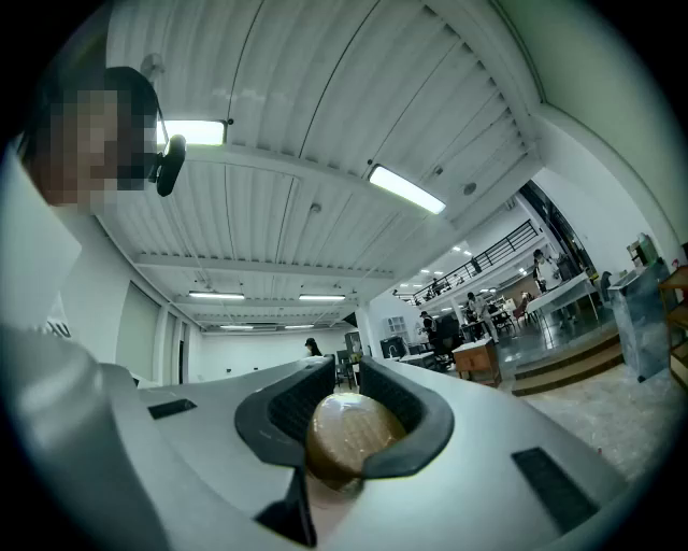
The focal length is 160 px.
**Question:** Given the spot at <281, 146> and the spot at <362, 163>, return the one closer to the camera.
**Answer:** The spot at <281, 146>

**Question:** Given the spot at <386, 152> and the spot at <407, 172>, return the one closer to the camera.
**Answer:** The spot at <386, 152>

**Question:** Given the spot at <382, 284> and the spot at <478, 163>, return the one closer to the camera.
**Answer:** The spot at <478, 163>

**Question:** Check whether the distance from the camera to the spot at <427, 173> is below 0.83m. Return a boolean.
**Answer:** False

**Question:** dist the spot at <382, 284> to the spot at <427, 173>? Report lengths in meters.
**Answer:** 3.13m

